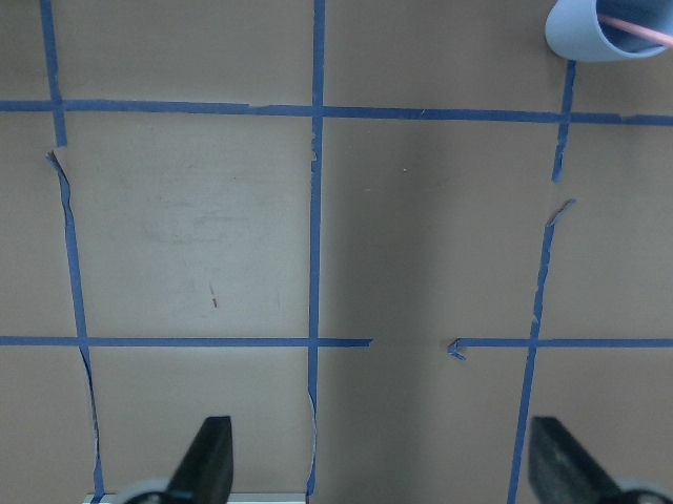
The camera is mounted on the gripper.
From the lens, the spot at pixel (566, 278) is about 51.5 centimeters away.
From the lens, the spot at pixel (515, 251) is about 50.5 centimeters away.
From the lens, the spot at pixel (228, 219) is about 48.3 centimeters away.
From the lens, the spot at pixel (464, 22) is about 44.5 centimeters away.
